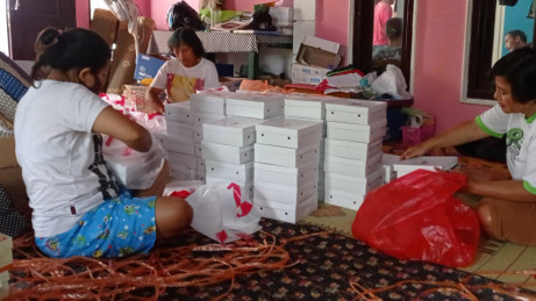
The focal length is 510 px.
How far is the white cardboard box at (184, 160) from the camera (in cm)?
276.8
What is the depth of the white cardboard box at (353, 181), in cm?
254.1
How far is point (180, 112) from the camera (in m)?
2.77
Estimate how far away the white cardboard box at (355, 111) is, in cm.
249.4
